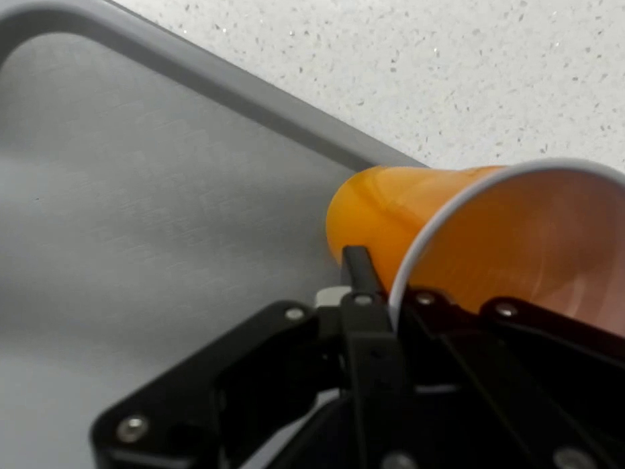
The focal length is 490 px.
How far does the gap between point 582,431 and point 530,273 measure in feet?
0.425

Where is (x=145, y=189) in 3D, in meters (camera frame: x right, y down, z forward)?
(-0.090, -0.024, 0.257)

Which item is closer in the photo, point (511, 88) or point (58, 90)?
point (58, 90)

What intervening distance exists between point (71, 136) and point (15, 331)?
11.9 cm

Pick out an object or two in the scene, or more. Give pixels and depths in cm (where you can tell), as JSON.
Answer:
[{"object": "tray", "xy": [111, 224], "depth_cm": 26.0}, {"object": "orange cup", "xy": [487, 238]}]

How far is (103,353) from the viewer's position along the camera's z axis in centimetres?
28.3

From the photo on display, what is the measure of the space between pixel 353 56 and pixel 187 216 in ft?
0.399

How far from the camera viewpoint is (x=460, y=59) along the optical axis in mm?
262

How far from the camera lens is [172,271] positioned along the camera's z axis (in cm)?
27.4

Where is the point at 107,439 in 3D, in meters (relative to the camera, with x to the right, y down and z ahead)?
(-0.035, 0.035, 0.081)

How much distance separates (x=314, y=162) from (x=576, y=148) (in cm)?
14.9

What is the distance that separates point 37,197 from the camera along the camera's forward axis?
25.0cm

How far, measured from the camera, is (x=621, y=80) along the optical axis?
27.9cm

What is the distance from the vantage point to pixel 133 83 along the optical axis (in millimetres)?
240

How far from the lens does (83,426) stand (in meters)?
0.296

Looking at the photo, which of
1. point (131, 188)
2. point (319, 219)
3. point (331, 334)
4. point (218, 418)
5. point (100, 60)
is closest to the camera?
point (218, 418)

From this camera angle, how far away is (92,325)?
27.7 cm

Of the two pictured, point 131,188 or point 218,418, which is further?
point 131,188
